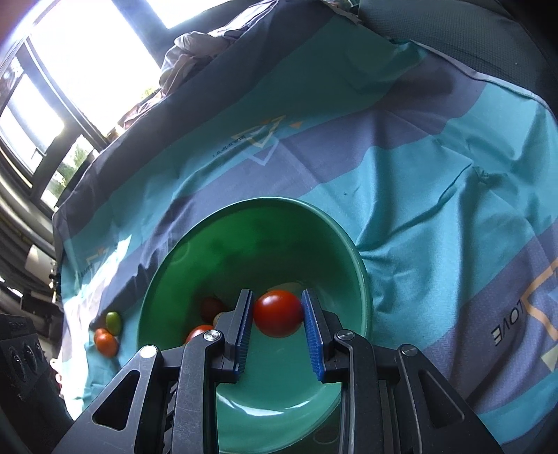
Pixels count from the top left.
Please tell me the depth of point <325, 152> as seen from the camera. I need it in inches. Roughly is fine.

12

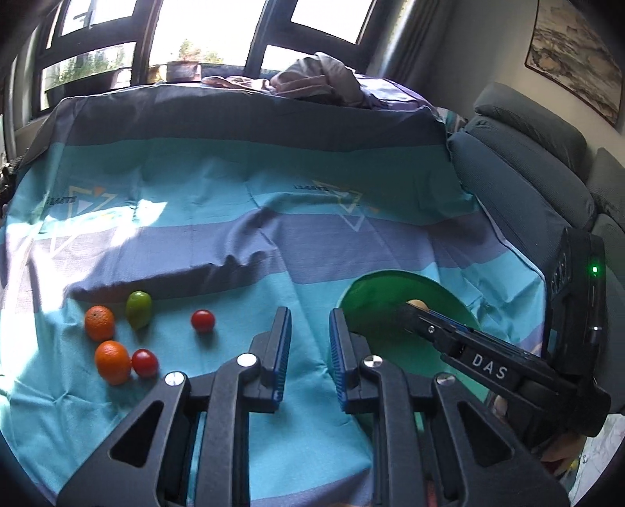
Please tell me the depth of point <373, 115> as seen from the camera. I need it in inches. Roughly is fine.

21

